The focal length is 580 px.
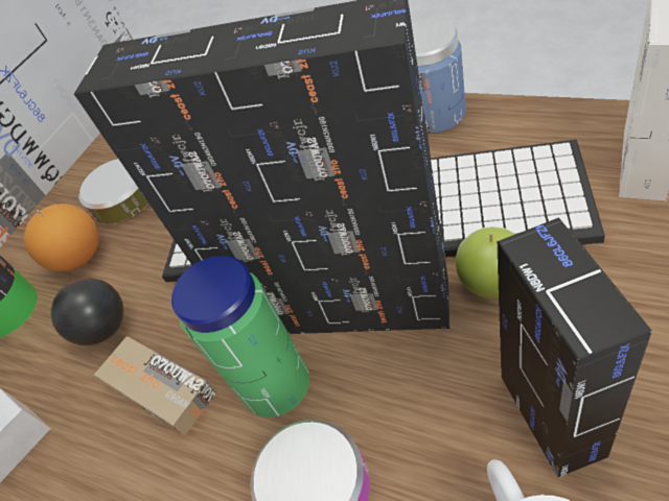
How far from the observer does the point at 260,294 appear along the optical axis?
408 mm

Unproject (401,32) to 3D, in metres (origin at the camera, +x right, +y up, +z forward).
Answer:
(0.035, 0.113, 0.303)

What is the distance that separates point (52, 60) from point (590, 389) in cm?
73.9

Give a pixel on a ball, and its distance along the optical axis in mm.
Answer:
(87,311), 545 mm

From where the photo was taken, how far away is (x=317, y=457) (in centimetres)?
42.7

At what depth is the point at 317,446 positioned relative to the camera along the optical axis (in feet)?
1.419

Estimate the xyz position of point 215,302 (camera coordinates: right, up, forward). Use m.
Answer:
(-0.079, -0.034, 0.388)

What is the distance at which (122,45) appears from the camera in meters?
0.368

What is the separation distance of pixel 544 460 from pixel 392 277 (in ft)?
0.567

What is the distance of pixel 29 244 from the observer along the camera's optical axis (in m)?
0.623

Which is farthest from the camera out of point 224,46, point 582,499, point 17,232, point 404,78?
point 17,232

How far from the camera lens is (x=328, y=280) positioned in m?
0.468

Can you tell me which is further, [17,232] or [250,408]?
[17,232]

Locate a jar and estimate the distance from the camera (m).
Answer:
(440, 73), 0.606 m

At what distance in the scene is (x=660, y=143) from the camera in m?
0.493

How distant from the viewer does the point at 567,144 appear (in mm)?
590

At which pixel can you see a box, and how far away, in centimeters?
(289,158), 36.8 centimeters

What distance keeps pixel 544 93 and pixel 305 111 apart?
143.5cm

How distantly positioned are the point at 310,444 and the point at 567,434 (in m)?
0.181

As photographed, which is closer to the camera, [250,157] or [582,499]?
[250,157]
